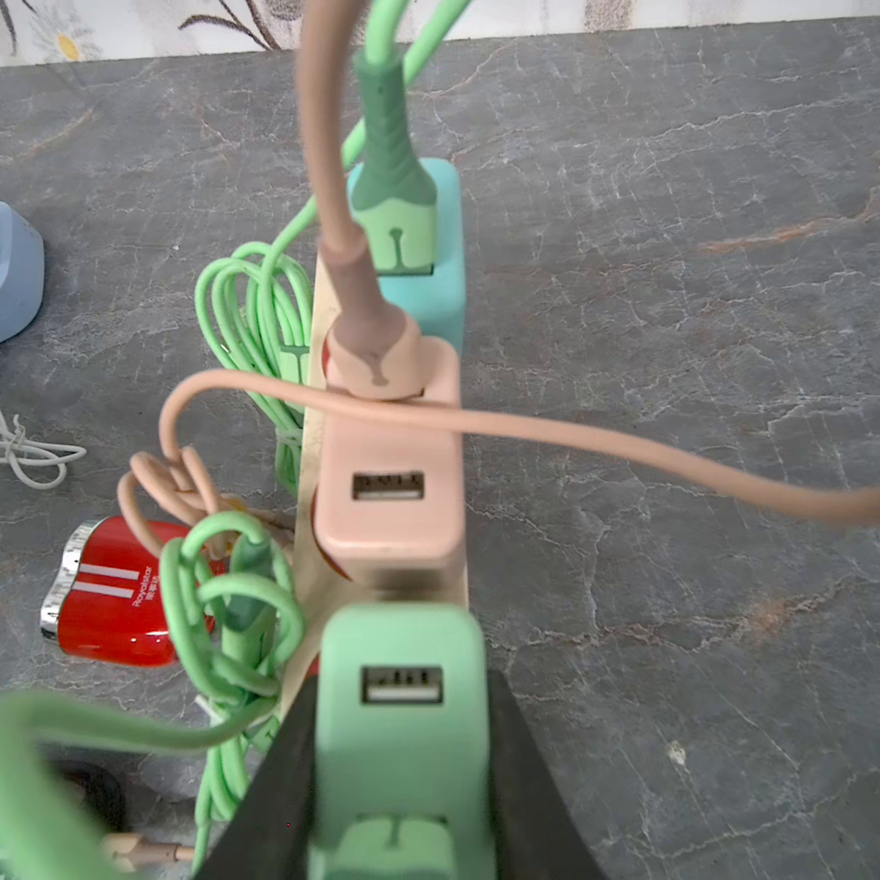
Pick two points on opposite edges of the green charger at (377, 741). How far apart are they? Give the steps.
True size ≈ 2.5 cm
Edges: (316, 741), (488, 741)
Apparent size = 488 − 316 = 172 px
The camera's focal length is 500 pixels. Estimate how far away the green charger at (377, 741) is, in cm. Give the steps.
Distance from the camera = focal length × true size ÷ apparent size = 500 × 2.5 ÷ 172 = 7.3 cm
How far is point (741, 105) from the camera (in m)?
0.287
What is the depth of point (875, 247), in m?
0.235
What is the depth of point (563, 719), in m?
0.184
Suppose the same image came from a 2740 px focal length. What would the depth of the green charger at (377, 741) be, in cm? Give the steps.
Distance from the camera = focal length × true size ÷ apparent size = 2740 × 2.5 ÷ 172 = 39.8 cm
